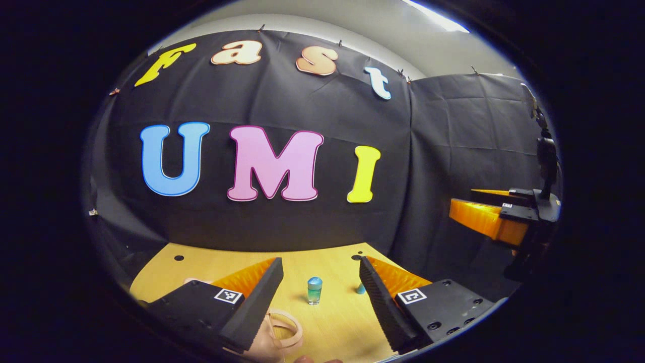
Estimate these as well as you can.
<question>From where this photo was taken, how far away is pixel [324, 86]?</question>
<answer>I'd say 612 mm.</answer>
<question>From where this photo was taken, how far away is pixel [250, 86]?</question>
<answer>I'd say 495 mm.</answer>
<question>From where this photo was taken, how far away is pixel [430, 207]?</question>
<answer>I'd say 787 mm.</answer>
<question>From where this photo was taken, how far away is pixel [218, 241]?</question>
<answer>I'd say 583 mm.</answer>
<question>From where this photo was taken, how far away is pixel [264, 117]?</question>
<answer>I'd say 548 mm.</answer>
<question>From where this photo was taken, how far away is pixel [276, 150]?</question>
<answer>I'd say 595 mm.</answer>
